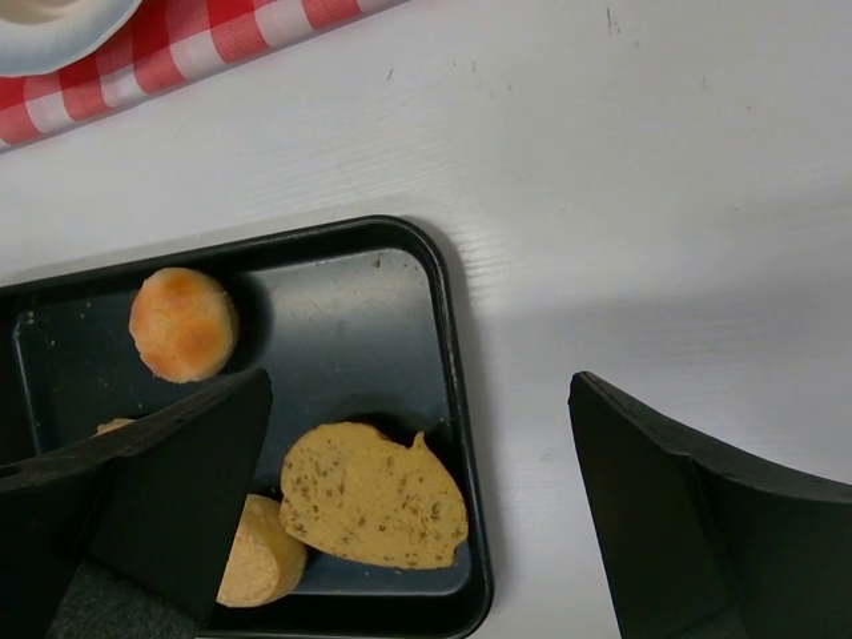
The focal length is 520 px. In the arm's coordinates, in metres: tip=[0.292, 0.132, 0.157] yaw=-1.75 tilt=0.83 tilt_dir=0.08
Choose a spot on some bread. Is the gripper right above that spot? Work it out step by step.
Bread: pixel (368, 499)
Going straight down, the gripper lands at: (500, 330)
Offset right in the picture ≈ -0.067 m
Offset up in the picture ≈ -0.094 m
Picture right, in the arm's axes = (cos(yaw), sin(yaw)) = (cos(-1.75), sin(-1.75)) = (-0.178, -0.984)
Picture up, in the arm's axes = (-sin(yaw), cos(yaw)) = (0.984, -0.178)
Move = offset right × picture right + offset up × picture up = -0.067 × (-0.178, -0.984) + (-0.094) × (0.984, -0.178) = (-0.081, 0.083) m
Goal = tip + move = (0.292, 0.132) + (-0.081, 0.083) = (0.211, 0.215) m
Length of the move = √((-0.081)² + 0.083²) = 0.116 m
Lined up (within 0.02 m)? 0.116 ≥ 0.02, so no
